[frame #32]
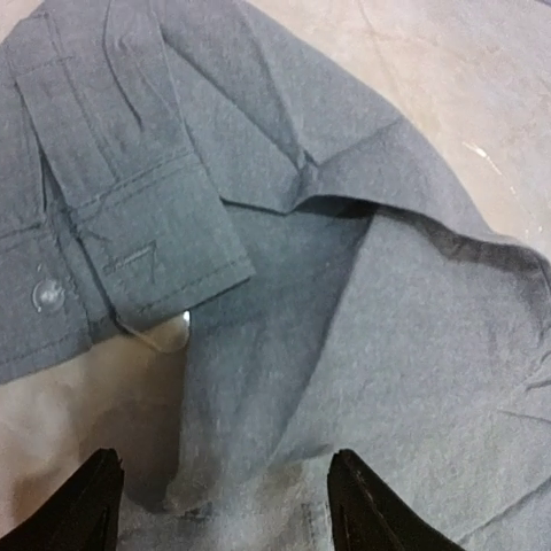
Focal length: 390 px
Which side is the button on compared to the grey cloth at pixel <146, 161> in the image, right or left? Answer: left
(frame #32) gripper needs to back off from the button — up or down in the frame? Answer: down
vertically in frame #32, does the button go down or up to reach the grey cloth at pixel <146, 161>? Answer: up
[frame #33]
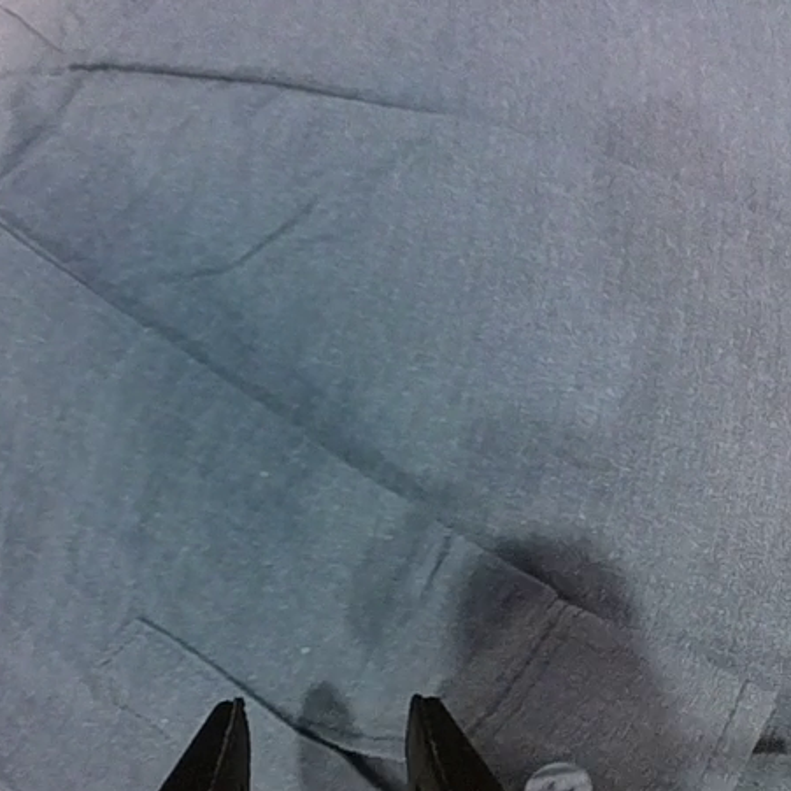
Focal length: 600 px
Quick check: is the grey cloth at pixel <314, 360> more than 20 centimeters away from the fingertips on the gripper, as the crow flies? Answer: No.
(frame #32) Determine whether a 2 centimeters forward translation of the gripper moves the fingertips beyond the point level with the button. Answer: No.
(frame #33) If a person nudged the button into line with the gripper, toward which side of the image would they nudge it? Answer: left
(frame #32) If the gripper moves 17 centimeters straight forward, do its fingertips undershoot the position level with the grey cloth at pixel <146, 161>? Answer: No.
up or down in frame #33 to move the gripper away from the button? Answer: up
